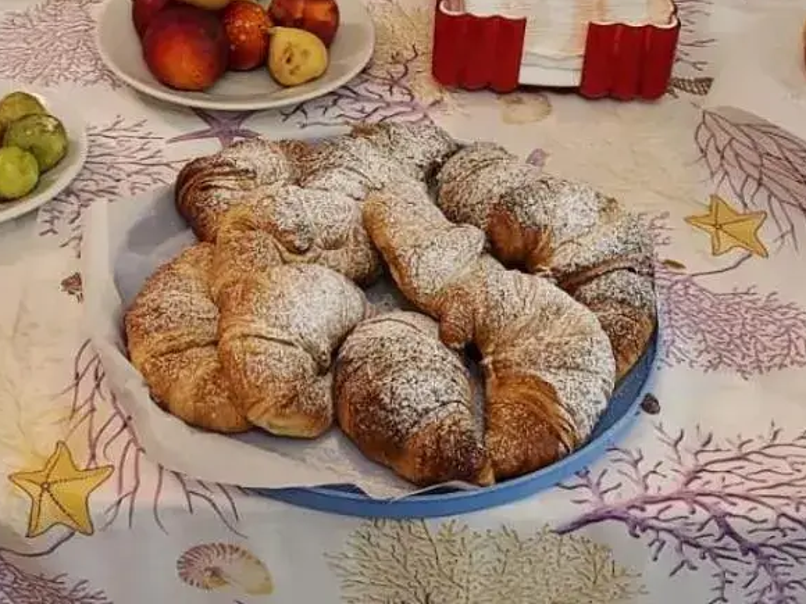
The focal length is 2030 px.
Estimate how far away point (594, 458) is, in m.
1.184
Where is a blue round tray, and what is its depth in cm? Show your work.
Position in the image: (498, 492)
Endpoints: (253, 492), (639, 415)
Span in the image = √((639 − 253)² + (492 − 415)²) = 394 px
Physical span ≈ 22.4 cm
Distance = focal length × physical span / span in the image = 2030 × 22.4 / 394 = 115.4 cm
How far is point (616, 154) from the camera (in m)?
1.450
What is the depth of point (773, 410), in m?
1.228
